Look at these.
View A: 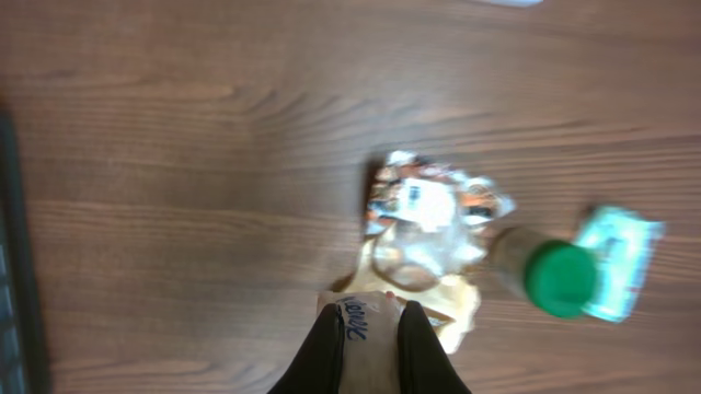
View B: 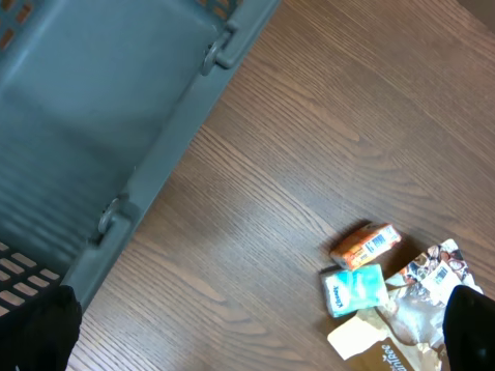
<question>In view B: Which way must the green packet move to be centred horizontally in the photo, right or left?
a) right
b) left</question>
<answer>b)</answer>
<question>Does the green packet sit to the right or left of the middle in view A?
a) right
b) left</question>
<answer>a)</answer>
